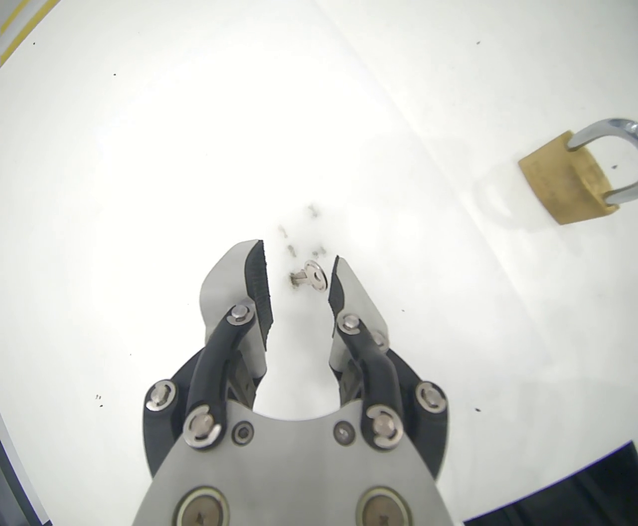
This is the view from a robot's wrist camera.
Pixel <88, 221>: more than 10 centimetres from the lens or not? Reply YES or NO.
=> YES
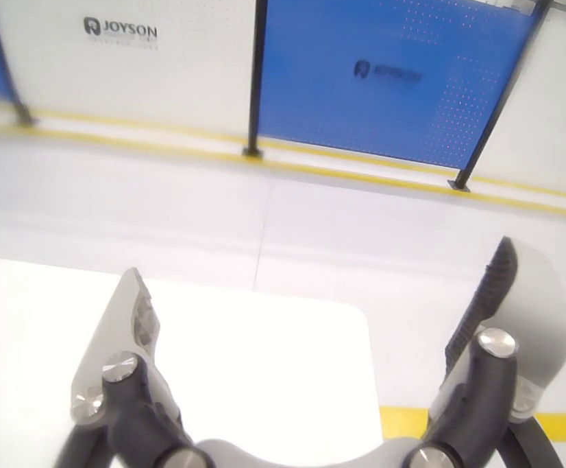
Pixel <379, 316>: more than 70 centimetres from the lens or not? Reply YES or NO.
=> YES
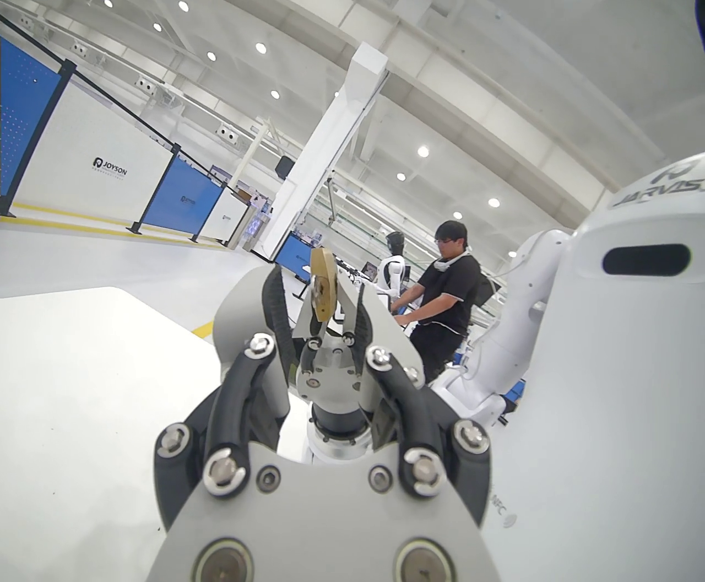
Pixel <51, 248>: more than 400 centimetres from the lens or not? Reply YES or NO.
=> NO
